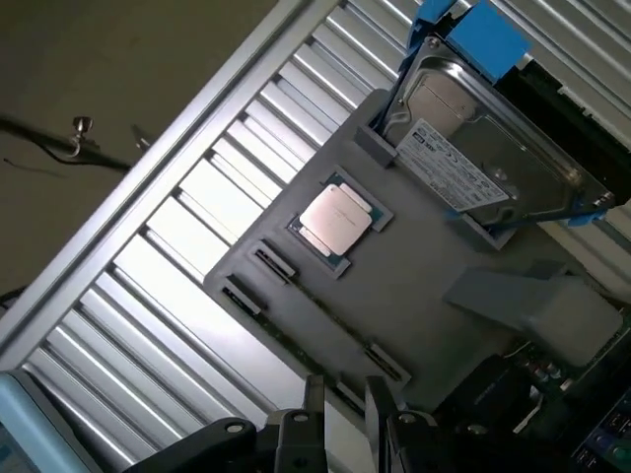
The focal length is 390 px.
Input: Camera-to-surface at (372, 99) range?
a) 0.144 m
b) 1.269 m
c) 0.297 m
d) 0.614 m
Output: c
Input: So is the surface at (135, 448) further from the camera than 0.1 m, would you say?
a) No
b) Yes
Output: b
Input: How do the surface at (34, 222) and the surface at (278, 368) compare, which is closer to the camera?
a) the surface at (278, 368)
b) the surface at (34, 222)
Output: a
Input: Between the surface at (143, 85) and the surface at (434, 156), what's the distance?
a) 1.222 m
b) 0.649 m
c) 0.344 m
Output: a
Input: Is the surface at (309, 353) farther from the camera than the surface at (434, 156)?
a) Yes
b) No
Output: a
